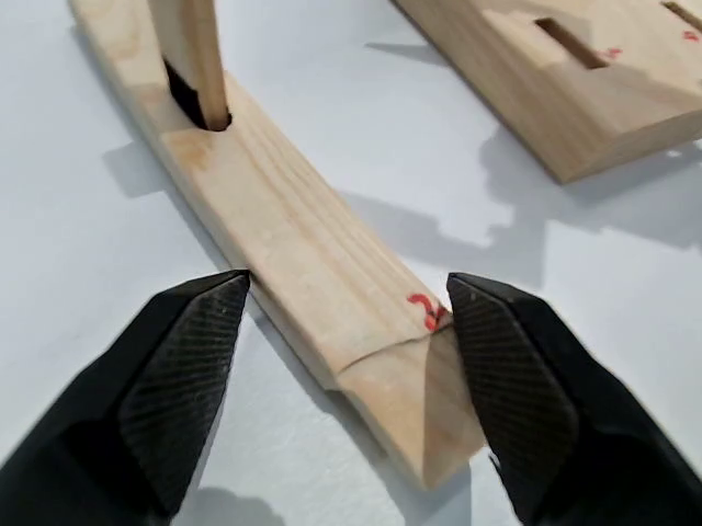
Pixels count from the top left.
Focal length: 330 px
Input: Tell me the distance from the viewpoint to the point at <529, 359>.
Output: Around 0.060 metres.
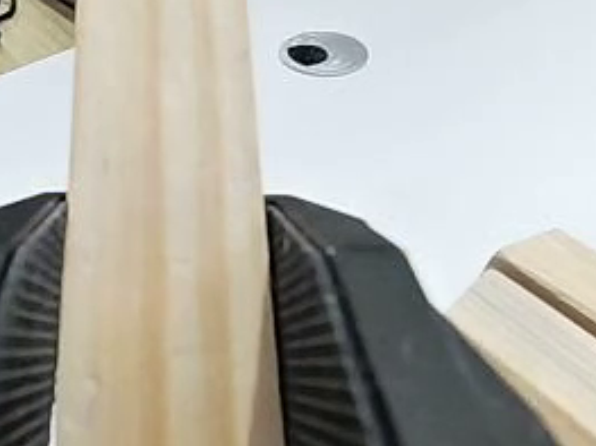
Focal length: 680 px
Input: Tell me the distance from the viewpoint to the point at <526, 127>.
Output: Around 0.434 metres.
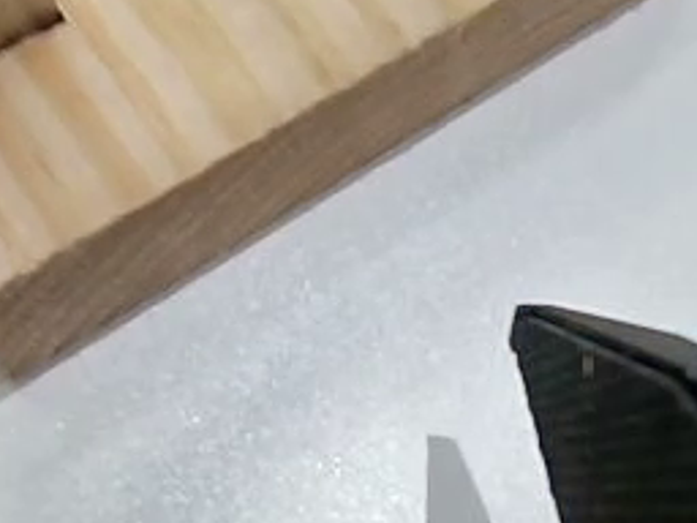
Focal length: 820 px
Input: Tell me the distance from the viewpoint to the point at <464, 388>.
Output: Around 0.127 metres.
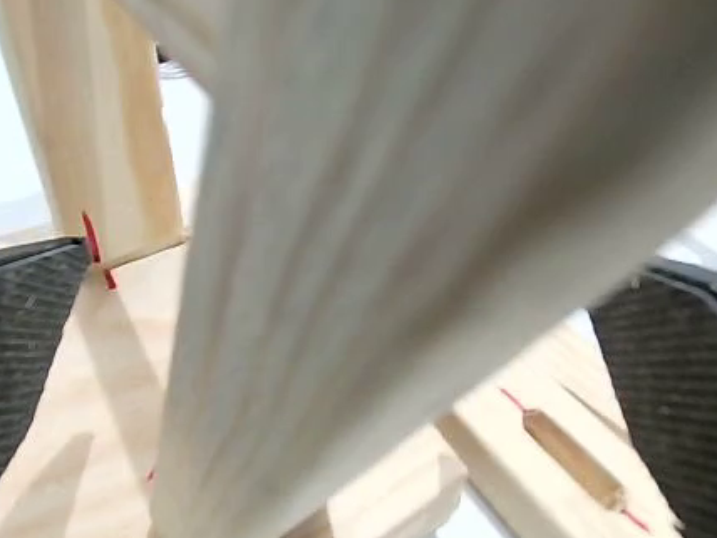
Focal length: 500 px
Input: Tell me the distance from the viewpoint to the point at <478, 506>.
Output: Around 0.157 metres.
